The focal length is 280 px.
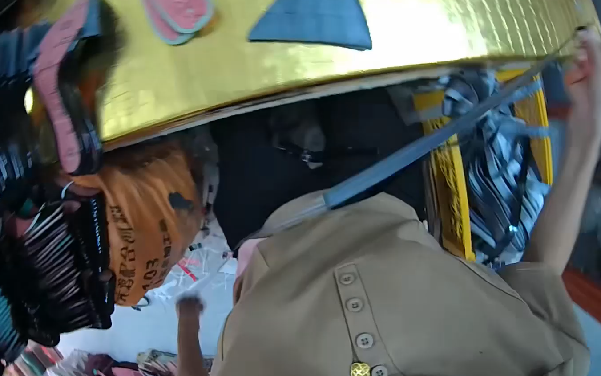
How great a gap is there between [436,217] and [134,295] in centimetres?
77.2

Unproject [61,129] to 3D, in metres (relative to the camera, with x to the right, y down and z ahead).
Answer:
(-0.311, -0.069, 0.249)

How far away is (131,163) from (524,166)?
39.34 inches

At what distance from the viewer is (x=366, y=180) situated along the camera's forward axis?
331 millimetres

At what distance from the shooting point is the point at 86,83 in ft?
0.84

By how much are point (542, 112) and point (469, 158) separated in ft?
0.78

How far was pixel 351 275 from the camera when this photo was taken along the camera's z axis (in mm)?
211

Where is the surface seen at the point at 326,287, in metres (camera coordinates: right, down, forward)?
(0.021, 0.079, 0.209)

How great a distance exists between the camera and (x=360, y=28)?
26.6 cm

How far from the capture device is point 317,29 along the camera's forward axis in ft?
0.85

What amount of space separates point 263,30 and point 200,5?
0.08 metres

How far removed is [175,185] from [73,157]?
1.488ft

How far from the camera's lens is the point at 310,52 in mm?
274

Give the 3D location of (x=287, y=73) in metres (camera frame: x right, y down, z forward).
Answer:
(-0.013, -0.124, 0.282)

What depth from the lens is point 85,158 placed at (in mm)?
280

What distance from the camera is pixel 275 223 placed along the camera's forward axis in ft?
1.34

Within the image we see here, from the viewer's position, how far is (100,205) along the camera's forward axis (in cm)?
45.6
